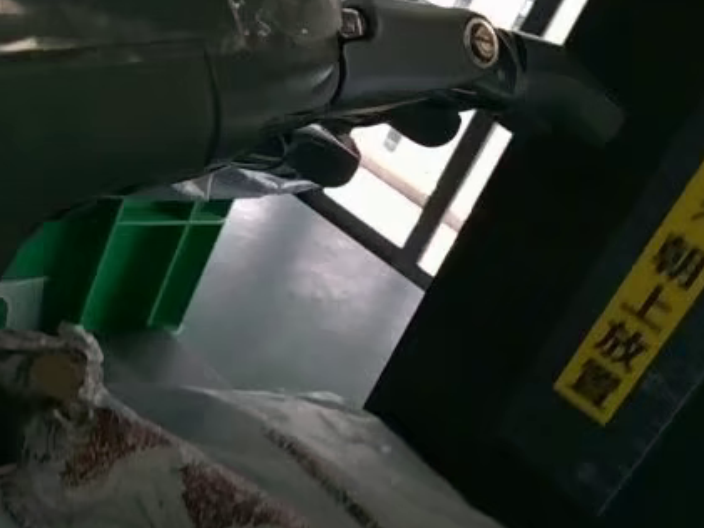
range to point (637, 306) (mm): 226
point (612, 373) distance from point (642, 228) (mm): 49
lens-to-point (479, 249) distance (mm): 257
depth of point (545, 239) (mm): 243
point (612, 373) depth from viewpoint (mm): 231
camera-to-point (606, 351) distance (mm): 232
